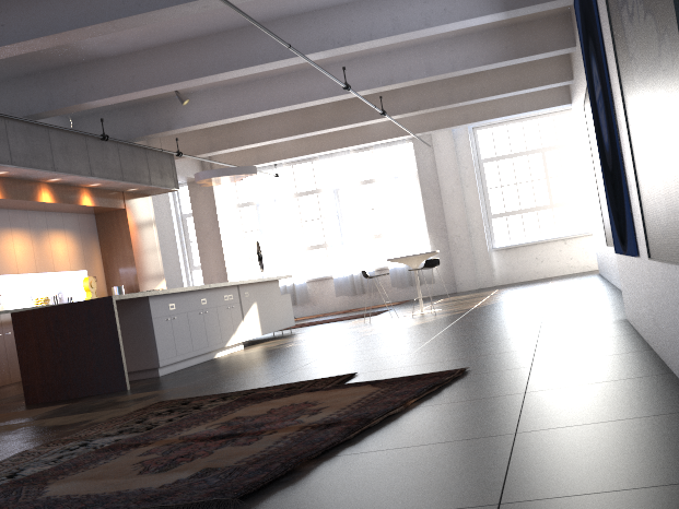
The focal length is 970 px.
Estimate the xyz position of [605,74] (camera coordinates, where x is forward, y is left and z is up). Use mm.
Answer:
(6010, -1651, 1118)

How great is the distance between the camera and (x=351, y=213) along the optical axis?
23197 mm

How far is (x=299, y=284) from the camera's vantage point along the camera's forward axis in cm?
2331

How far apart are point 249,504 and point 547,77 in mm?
14334

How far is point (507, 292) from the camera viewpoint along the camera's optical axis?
18.0m

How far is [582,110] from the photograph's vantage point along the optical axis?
15.3 m

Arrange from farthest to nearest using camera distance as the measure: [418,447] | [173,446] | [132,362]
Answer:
[132,362], [173,446], [418,447]

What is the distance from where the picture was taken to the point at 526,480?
3114mm

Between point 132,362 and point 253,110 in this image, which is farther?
point 253,110

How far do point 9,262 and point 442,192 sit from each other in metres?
11.8

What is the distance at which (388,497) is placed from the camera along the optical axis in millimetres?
3198

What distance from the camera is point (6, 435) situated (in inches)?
287

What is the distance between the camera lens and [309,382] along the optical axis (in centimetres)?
722

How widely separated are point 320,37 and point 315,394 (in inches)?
251

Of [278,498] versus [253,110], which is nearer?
[278,498]

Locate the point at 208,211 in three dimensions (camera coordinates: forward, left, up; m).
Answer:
(21.01, 2.83, 0.93)

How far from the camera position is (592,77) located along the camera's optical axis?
290 inches

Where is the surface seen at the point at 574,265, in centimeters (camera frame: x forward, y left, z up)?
(2222, -542, -27)

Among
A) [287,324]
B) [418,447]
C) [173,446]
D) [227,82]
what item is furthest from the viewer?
[287,324]

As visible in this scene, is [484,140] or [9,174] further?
[484,140]

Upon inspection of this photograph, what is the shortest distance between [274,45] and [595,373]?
749 centimetres

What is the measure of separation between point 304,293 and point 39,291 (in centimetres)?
975

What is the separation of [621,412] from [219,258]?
1738cm
